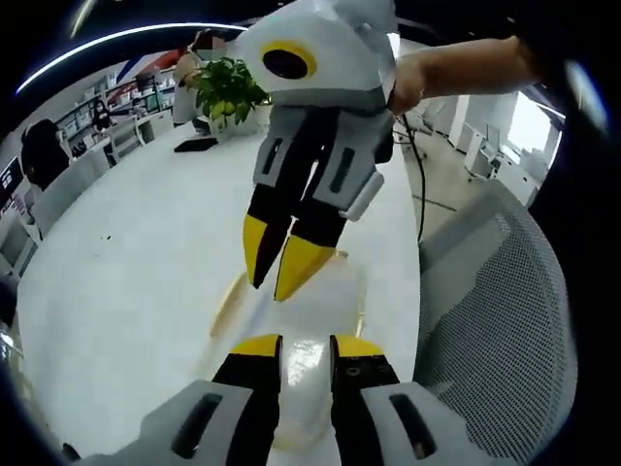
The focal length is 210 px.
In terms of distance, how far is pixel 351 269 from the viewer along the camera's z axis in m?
0.27

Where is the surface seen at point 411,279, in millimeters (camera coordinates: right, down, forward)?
(149, 55, 263)

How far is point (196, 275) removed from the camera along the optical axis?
0.25 m

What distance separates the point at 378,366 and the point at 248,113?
0.73m

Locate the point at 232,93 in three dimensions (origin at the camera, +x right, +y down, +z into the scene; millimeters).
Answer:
(-241, -471, 505)

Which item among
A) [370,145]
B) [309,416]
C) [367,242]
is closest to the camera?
[370,145]

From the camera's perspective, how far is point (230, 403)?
0.04 metres

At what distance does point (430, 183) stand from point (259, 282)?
2.60 meters

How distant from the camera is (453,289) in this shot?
9.09 inches

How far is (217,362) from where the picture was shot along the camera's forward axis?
178 mm

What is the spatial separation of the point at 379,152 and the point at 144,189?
1.904 feet

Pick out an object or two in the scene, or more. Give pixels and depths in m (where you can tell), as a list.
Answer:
- green potted plant [229, 91]: 0.500 m
- grey mesh chair [495, 331]
- yellow latch [229, 302]: 0.228 m
- white table [125, 291]
- dark phone [195, 145]: 0.593 m
- clear plastic food container [297, 354]

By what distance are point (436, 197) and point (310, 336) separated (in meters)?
2.29

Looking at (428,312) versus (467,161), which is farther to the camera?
(467,161)

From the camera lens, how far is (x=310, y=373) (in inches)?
7.06

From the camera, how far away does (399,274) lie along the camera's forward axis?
26.8cm

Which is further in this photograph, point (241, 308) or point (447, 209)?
point (447, 209)

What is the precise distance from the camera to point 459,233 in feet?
0.79
